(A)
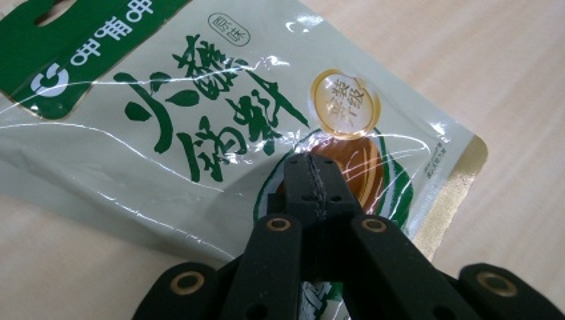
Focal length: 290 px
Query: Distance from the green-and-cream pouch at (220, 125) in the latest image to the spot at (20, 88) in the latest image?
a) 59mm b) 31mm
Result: a
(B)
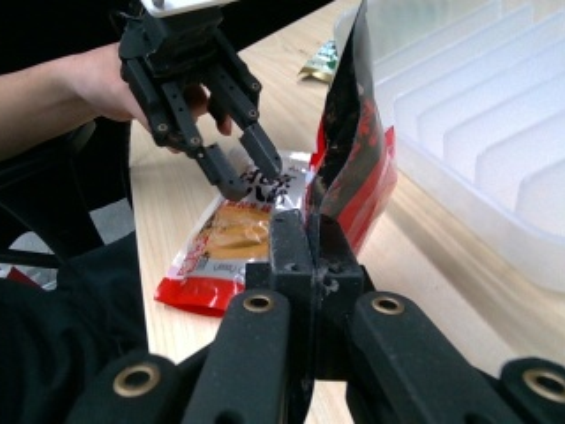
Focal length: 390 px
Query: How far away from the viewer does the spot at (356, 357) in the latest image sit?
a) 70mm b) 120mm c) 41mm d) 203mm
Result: a
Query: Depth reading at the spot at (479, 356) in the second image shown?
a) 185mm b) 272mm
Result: a
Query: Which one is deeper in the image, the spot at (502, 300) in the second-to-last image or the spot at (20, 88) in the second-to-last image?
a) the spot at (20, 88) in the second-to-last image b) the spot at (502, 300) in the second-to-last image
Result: a
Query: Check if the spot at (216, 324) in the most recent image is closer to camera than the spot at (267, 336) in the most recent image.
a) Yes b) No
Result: b
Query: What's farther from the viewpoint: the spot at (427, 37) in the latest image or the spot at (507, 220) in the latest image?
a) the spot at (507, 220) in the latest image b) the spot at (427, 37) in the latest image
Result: b
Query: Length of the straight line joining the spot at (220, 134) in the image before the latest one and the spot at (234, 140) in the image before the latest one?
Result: 5mm
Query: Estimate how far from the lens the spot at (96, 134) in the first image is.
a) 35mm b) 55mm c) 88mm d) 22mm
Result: c
